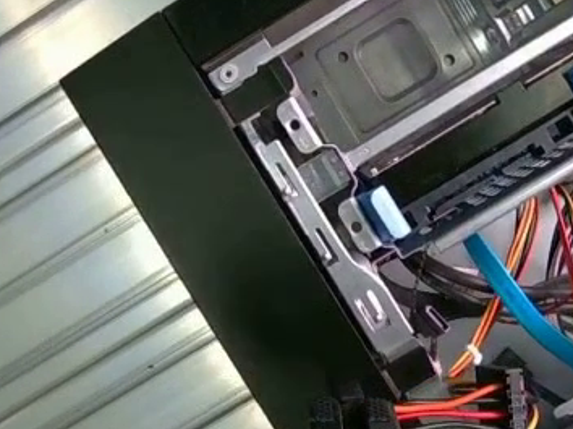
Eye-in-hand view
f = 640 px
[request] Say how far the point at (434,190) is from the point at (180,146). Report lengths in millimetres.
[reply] 78 mm
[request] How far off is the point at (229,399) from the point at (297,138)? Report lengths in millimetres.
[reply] 219 mm
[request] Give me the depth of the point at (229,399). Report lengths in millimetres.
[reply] 368 mm
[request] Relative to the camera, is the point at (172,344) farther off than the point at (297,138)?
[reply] yes
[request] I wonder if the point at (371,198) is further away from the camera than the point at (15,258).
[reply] no
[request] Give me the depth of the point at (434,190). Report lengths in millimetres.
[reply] 196 mm
